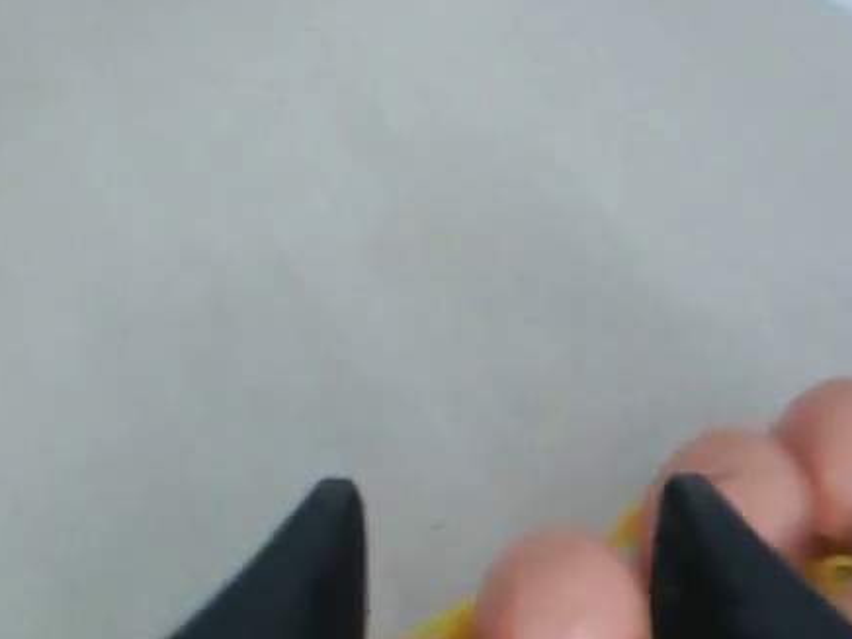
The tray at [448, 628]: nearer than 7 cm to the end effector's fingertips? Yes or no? No.
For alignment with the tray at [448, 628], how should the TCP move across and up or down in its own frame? 1.6 cm to the left; 8.8 cm down.
